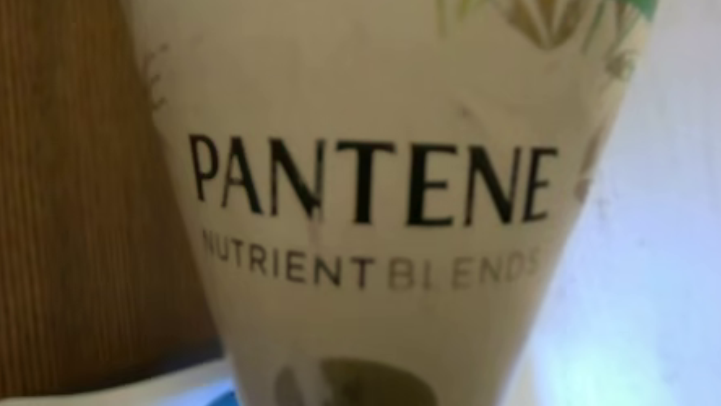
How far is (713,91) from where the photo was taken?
168 millimetres

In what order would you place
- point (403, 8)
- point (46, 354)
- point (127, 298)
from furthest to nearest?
point (127, 298) → point (46, 354) → point (403, 8)

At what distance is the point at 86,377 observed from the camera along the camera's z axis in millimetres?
172

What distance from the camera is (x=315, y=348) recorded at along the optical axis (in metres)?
0.058

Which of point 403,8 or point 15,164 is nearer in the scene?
point 403,8

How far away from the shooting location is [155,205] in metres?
0.205

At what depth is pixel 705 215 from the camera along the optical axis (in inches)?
6.66

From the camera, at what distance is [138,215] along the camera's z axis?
198mm

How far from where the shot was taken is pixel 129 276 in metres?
0.191

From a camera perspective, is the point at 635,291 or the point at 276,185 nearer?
the point at 276,185

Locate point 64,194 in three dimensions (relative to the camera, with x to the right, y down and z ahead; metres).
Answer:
(-0.101, -0.003, 0.177)

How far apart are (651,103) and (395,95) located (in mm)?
161

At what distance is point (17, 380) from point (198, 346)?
6.6 centimetres

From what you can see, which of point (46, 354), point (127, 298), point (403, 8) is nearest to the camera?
point (403, 8)

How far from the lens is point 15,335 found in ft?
0.515

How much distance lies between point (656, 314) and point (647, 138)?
0.194ft

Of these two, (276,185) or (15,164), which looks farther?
(15,164)

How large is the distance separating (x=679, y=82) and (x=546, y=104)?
5.98 inches

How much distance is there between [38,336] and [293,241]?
0.486ft

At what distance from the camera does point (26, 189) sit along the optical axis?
167 millimetres

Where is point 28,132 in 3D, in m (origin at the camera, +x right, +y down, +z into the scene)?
(-0.109, -0.023, 0.170)

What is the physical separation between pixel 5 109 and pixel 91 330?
7.7 cm

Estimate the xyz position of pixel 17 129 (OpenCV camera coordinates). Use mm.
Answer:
(-111, -24, 168)
